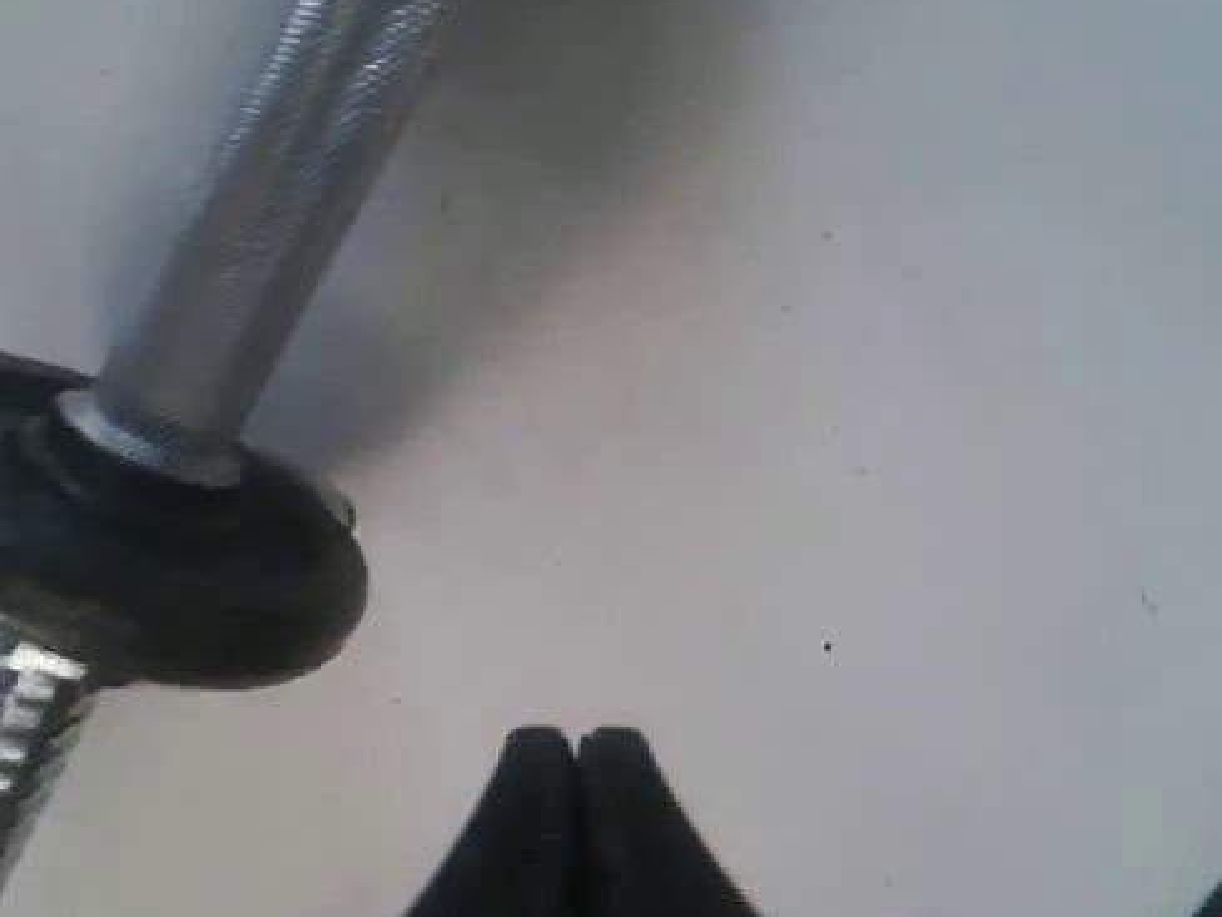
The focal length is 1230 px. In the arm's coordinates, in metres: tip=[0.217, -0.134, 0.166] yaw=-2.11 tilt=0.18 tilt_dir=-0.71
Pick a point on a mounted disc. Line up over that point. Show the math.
Mounted disc: at (86, 522)
Spot straight below the gripper: (543, 514)
Gap right in the image ~ -0.069 m
Gap up in the image ~ 0.014 m
Image right, in the arm's axes = (cos(yaw), sin(yaw)) = (cos(-2.11), sin(-2.11)) = (-0.513, -0.858)
Image up, in the arm's axes = (-sin(yaw), cos(yaw)) = (0.858, -0.513)
Move = gap right * image right + gap up * image up = -0.069 * (-0.513, -0.858) + 0.014 * (0.858, -0.513) = (0.047, 0.052) m
Target = tip + move = (0.217, -0.134) + (0.047, 0.052) = (0.264, -0.082) m
Length of the move = sqrt(0.047**2 + 0.052**2) = 0.070 m
Lined up to begin with (within 0.02 m)? 0.070 >= 0.02, so no
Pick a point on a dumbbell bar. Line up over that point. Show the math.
Dumbbell bar: at (271, 169)
Spot straight below the gripper: (543, 514)
Gap right in the image ~ -0.043 m
Gap up in the image ~ 0.066 m
Image right, in the arm's axes = (cos(yaw), sin(yaw)) = (cos(-2.11), sin(-2.11)) = (-0.513, -0.858)
Image up, in the arm's axes = (-sin(yaw), cos(yaw)) = (0.858, -0.513)
Move = gap right * image right + gap up * image up = -0.043 * (-0.513, -0.858) + 0.066 * (0.858, -0.513) = (0.079, 0.003) m
Target = tip + move = (0.217, -0.134) + (0.079, 0.003) = (0.296, -0.131) m
Length of the move = sqrt(0.079**2 + 0.003**2) = 0.079 m
Lined up to begin with (within 0.02 m)? 0.079 >= 0.02, so no
